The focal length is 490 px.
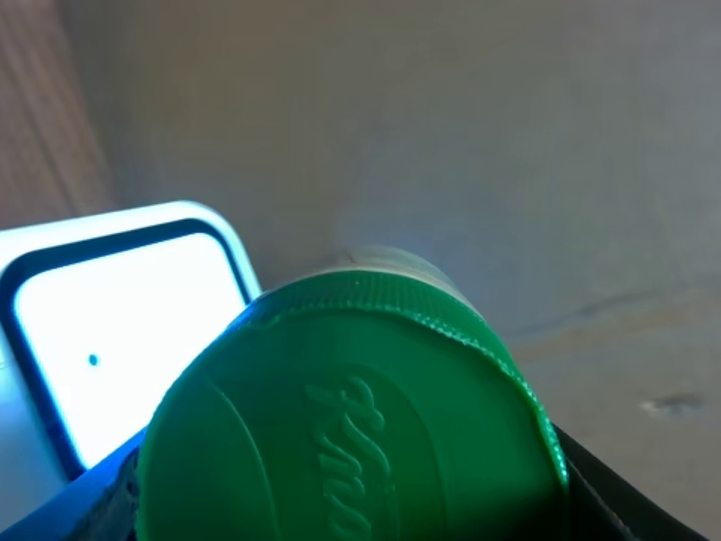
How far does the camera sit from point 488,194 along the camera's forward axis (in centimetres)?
20.9

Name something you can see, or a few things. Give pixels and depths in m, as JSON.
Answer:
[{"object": "white scanner", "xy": [101, 338], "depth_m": 0.138}, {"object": "green-lidded jar", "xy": [347, 429], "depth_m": 0.067}]

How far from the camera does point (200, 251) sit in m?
0.17

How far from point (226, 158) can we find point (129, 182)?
62 millimetres

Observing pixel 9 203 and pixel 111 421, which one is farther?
pixel 9 203

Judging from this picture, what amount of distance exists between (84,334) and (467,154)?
160 mm

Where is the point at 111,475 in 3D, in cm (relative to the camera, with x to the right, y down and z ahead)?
(-3.7, 3.1, 7.3)

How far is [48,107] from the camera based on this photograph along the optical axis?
0.793 ft

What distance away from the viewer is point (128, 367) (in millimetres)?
143

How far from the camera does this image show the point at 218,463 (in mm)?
69

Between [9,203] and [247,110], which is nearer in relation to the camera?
[9,203]

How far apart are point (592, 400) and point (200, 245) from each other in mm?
167

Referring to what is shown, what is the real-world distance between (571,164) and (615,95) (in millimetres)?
31

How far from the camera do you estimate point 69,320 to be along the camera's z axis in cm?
13.2

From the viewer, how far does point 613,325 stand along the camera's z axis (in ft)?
0.64

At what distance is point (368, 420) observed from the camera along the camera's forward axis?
2.61 inches

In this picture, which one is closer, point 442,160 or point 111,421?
point 111,421

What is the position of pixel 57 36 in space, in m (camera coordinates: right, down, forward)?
(-0.164, -0.127, 0.263)
